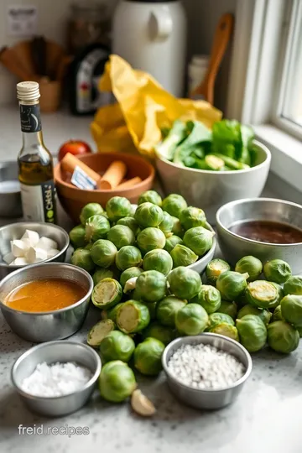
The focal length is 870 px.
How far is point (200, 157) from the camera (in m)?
1.265
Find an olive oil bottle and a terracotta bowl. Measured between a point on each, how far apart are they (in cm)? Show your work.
Olive oil bottle: at (35, 160), depth ≈ 114.5 cm
Terracotta bowl: at (102, 196), depth ≈ 117.3 cm
Offset across the image ≈ 9.9 cm
Depth offset = 117.3 − 114.5 = 2.8 cm
Straight-line distance = √(offset across the image² + depth offset²) = √(9.9² + 2.8²) = 10.3 cm
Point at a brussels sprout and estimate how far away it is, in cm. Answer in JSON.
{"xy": [117, 382], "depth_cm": 92.0}
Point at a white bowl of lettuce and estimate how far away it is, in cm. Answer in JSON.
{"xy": [212, 164], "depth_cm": 122.0}
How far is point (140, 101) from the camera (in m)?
1.334
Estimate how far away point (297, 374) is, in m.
0.973
